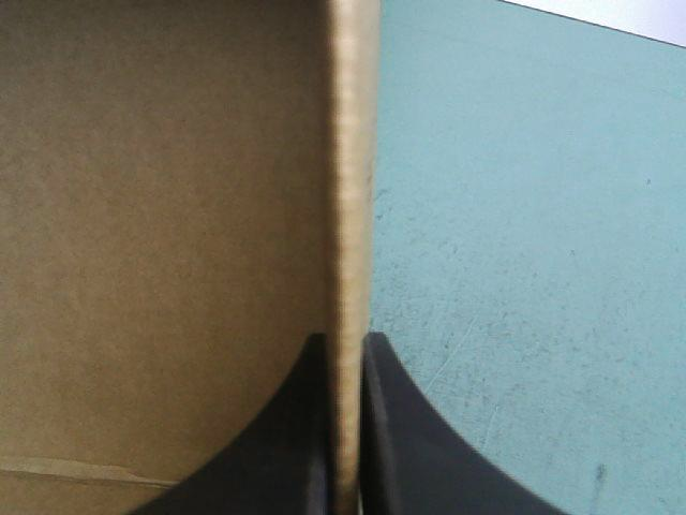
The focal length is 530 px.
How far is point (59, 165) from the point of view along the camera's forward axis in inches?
6.25

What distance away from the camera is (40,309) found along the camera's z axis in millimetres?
174

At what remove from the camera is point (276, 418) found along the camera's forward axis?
0.272ft

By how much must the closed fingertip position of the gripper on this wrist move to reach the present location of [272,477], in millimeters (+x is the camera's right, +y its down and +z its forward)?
(-10, -2, -56)

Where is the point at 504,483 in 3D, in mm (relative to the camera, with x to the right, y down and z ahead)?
(20, 31, 67)

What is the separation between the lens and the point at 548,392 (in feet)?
1.154

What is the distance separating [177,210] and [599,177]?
35.4 cm

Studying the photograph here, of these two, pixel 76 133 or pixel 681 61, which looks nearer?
pixel 76 133

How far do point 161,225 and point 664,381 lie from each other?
1.139 ft

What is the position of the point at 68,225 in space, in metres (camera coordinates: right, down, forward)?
(-0.084, -0.002, 0.164)

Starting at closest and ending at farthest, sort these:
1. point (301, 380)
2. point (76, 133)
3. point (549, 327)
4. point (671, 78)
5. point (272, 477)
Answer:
1. point (272, 477)
2. point (301, 380)
3. point (76, 133)
4. point (549, 327)
5. point (671, 78)

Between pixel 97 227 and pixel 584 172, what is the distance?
0.365 m

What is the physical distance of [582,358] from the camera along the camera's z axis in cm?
36.0

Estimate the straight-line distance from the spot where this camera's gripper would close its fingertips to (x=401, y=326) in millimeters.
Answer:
249

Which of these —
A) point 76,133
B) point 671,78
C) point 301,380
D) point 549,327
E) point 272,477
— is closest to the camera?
point 272,477

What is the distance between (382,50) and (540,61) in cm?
13.4

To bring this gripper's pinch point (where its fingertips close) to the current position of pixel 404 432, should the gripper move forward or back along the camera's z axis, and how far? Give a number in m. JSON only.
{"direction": "back", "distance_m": 0.043}

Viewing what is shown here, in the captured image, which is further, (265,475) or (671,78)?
(671,78)

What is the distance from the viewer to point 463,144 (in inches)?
16.48

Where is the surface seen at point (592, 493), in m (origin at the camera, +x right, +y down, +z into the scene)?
(0.155, 0.161, 0.330)

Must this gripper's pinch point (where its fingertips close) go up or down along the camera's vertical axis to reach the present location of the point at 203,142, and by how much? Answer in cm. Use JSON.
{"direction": "up", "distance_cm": 5.8}

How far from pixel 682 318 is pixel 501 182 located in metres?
0.155

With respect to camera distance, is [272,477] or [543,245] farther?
[543,245]

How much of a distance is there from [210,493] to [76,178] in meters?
0.125

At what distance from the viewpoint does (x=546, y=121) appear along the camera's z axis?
0.428m

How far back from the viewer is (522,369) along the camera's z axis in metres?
0.357

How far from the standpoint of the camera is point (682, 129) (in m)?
0.428
